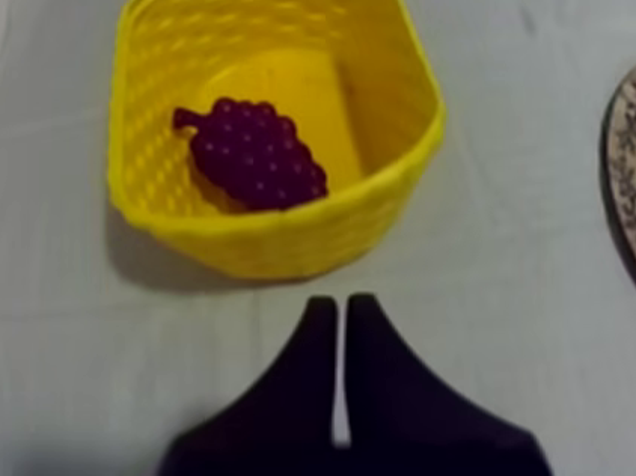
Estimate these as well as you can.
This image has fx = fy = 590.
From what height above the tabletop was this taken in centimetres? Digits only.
36.6
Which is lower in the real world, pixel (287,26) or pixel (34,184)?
pixel (34,184)
